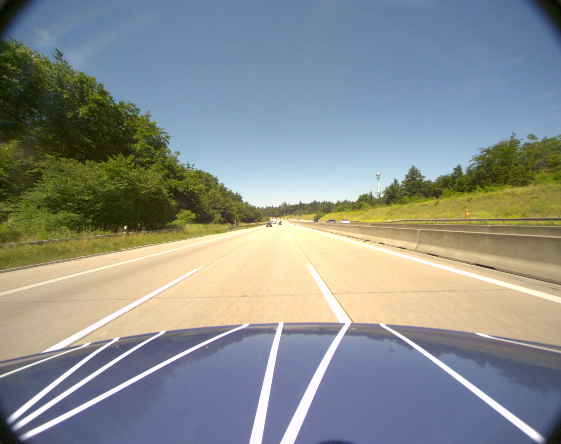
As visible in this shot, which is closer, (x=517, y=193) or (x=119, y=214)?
(x=119, y=214)

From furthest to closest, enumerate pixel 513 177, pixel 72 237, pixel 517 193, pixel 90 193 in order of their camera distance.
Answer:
pixel 513 177 → pixel 517 193 → pixel 90 193 → pixel 72 237

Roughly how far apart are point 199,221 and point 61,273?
36119mm

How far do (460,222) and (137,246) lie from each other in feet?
127

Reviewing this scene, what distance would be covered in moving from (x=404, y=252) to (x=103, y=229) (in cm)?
2238

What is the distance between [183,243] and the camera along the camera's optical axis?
677 inches

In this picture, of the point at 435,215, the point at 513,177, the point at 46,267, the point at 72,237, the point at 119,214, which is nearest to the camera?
the point at 46,267

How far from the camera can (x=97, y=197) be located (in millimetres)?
15515

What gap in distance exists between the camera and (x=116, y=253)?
39.0 feet

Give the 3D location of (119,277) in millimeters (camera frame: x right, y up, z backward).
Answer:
(-5304, -1747, -6427)

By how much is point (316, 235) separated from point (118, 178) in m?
19.1

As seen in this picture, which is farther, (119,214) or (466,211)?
(466,211)

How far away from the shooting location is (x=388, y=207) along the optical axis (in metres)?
67.0

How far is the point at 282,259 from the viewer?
8545 mm

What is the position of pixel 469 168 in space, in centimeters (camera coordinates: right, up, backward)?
(7402, 2179, -7747)

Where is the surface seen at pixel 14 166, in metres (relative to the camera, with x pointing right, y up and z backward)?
(-21.01, 4.53, -15.49)

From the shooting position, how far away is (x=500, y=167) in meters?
49.9

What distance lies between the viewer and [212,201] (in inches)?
1885

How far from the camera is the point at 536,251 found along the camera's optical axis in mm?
4714

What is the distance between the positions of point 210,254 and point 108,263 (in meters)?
4.39

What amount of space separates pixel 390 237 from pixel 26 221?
22.9 meters

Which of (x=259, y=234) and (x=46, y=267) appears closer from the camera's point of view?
(x=46, y=267)

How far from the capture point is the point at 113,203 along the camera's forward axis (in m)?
17.0
